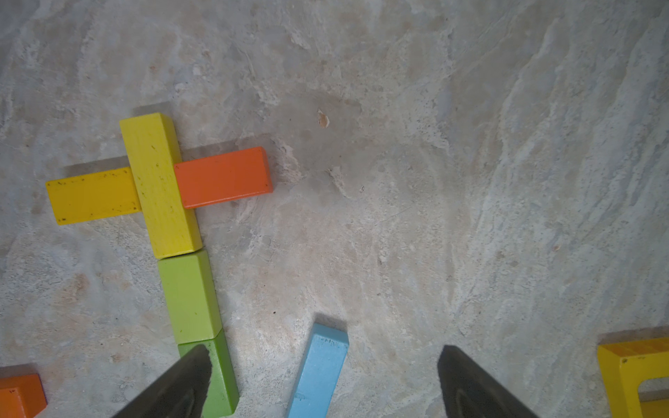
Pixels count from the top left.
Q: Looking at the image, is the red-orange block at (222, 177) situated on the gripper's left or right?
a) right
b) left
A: b)
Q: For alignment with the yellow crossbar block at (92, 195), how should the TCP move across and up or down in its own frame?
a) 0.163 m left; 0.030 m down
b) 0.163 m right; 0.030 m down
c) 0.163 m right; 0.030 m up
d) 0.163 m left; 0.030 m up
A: d)
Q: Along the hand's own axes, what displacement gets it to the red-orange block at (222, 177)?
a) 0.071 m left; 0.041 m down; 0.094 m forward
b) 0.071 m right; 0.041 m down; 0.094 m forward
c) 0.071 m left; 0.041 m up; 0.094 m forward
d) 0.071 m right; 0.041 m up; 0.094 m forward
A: c)
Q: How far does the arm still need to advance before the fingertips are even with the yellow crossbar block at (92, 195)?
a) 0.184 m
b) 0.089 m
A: b)
